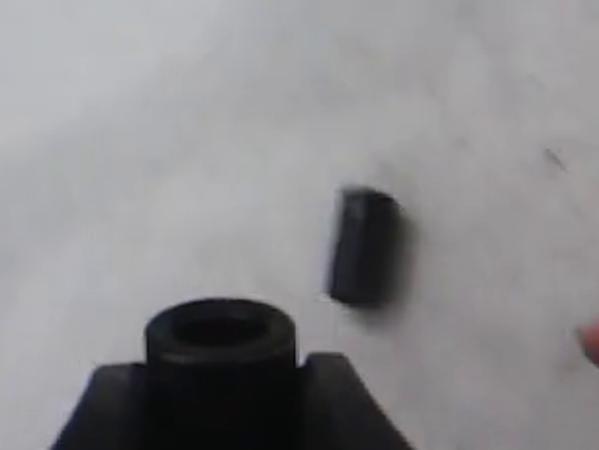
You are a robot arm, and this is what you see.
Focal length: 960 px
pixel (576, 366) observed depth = 25.8 cm.
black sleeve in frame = Y.
